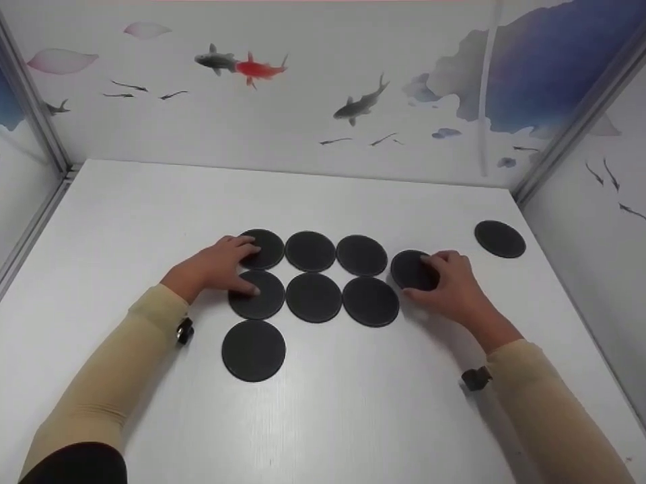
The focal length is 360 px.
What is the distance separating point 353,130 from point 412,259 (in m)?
0.341

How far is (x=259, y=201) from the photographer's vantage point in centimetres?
127.2

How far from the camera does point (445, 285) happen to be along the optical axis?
2.147 feet

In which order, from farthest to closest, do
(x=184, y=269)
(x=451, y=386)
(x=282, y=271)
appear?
(x=282, y=271) > (x=451, y=386) > (x=184, y=269)

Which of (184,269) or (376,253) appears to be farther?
(376,253)

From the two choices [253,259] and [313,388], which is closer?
[313,388]

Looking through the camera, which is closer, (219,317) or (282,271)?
(219,317)

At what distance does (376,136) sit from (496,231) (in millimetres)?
358

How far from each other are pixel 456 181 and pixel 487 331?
515mm

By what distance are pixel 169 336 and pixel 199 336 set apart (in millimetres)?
95

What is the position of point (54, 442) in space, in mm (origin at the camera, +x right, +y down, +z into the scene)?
(-283, 213, 344)

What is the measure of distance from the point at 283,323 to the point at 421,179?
57.7 centimetres

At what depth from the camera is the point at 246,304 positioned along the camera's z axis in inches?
25.97

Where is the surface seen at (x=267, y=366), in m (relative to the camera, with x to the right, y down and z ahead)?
(-0.094, 0.210, 0.595)

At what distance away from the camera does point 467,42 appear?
2.406ft

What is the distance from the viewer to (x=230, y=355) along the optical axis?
0.597 meters

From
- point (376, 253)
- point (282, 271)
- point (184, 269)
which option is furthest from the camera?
point (376, 253)

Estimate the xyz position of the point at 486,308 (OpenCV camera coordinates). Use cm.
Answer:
(26.1, 10.8, 62.2)

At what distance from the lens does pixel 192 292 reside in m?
0.558

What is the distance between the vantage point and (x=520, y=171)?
0.981 meters

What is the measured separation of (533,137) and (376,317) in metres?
0.587

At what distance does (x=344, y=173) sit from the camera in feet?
3.166

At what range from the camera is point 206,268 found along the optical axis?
0.593 meters
